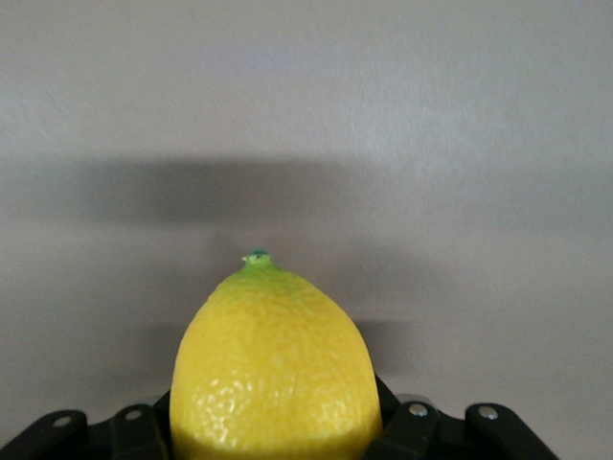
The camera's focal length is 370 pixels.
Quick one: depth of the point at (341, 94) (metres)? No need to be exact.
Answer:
approximately 0.15m
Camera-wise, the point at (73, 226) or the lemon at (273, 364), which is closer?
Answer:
the lemon at (273, 364)
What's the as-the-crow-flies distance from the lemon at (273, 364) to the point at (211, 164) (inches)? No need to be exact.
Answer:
approximately 4in
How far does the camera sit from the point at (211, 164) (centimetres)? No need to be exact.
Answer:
approximately 16cm
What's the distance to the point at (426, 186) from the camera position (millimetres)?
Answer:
approximately 158mm
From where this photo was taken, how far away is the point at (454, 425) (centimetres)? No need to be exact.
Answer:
approximately 10cm
